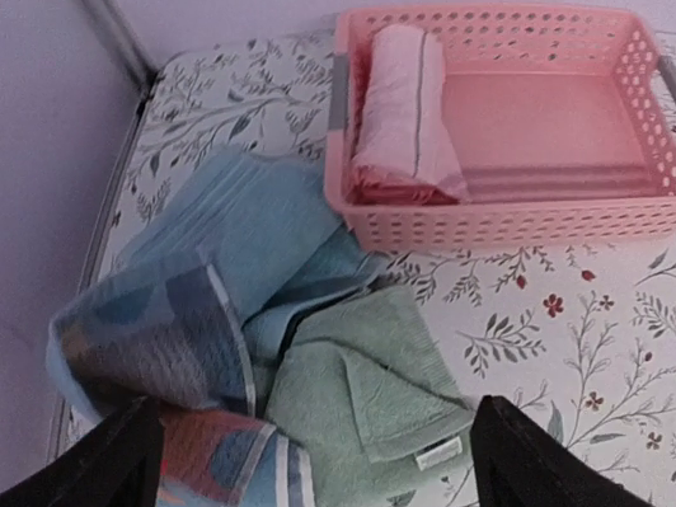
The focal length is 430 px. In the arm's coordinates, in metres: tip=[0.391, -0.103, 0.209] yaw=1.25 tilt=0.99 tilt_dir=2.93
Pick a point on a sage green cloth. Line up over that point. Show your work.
Sage green cloth: at (364, 394)
Where the gripper would land: (365, 430)
Offset right in the picture ≈ 0.001 m
Offset up in the picture ≈ 0.023 m
Picture right, in the arm's axes = (cos(yaw), sin(yaw)) = (cos(1.25), sin(1.25)) = (0.315, 0.949)
Picture up, in the arm's axes = (-sin(yaw), cos(yaw)) = (-0.949, 0.315)
Move = offset right × picture right + offset up × picture up = 0.001 × (0.315, 0.949) + 0.023 × (-0.949, 0.315) = (-0.022, 0.008) m
Target = tip + move = (0.391, -0.103) + (-0.022, 0.008) = (0.369, -0.095) m
Length of the move = √((-0.022)² + 0.008²) = 0.023 m
Lined up already (within 0.02 m)? 0.023 ≥ 0.02, so no
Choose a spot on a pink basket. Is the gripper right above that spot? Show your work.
Pink basket: at (572, 159)
Where the gripper would land: (365, 430)
Offset right in the picture ≈ 0.193 m
Offset up in the picture ≈ 0.202 m
Picture right, in the arm's axes = (cos(yaw), sin(yaw)) = (cos(1.25), sin(1.25)) = (0.315, 0.949)
Picture up, in the arm's axes = (-sin(yaw), cos(yaw)) = (-0.949, 0.315)
Move = offset right × picture right + offset up × picture up = 0.193 × (0.315, 0.949) + 0.202 × (-0.949, 0.315) = (-0.131, 0.247) m
Target = tip + move = (0.391, -0.103) + (-0.131, 0.247) = (0.260, 0.144) m
Length of the move = √((-0.131)² + 0.247²) = 0.280 m
Lined up (within 0.02 m)? 0.280 ≥ 0.02, so no
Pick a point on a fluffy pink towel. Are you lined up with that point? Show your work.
Fluffy pink towel: at (405, 160)
Where the gripper would land: (365, 430)
Offset right in the picture ≈ 0.038 m
Offset up in the picture ≈ 0.174 m
Picture right, in the arm's axes = (cos(yaw), sin(yaw)) = (cos(1.25), sin(1.25)) = (0.315, 0.949)
Picture up, in the arm's axes = (-sin(yaw), cos(yaw)) = (-0.949, 0.315)
Move = offset right × picture right + offset up × picture up = 0.038 × (0.315, 0.949) + 0.174 × (-0.949, 0.315) = (-0.153, 0.091) m
Target = tip + move = (0.391, -0.103) + (-0.153, 0.091) = (0.238, -0.012) m
Length of the move = √((-0.153)² + 0.091²) = 0.178 m
Lined up (within 0.02 m)? 0.178 ≥ 0.02, so no
